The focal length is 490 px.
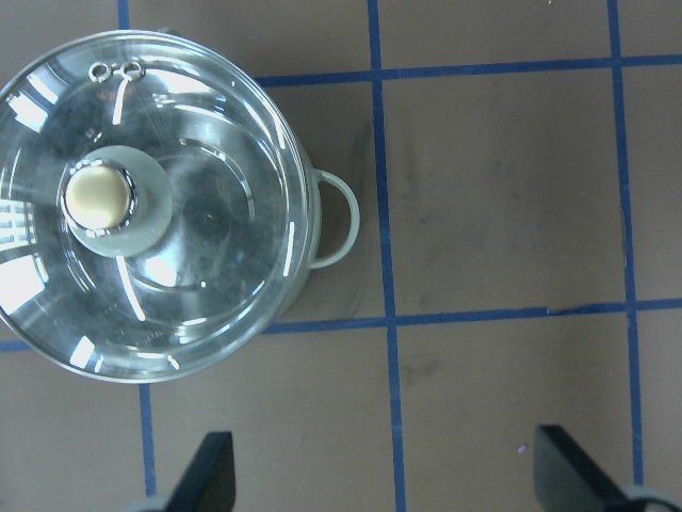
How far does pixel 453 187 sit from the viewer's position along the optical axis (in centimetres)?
47.7

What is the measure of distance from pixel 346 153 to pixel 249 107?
0.144 meters

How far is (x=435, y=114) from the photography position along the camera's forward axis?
475 millimetres

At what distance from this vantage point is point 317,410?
0.480 metres

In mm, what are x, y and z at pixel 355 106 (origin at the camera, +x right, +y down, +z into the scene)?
(8, -141, 475)

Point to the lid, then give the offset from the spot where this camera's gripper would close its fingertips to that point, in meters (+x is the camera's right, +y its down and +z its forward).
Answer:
[203,245], offset (-0.131, -0.066, 0.249)

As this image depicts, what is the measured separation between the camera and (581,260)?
0.480 m

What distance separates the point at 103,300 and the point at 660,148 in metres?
0.524

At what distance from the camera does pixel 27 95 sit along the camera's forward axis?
0.356m

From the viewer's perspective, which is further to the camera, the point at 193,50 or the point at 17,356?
the point at 17,356

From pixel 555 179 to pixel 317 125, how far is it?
0.237 meters

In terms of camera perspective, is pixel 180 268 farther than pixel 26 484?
No

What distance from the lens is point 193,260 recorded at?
407 mm

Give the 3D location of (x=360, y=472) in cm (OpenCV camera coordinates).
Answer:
(1.3, 21.5, 48.2)

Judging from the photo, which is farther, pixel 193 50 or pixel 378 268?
pixel 378 268

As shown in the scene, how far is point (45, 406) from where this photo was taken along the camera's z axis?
47.8 cm

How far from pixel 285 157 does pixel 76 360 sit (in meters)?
0.206

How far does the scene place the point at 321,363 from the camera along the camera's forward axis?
1.574 ft
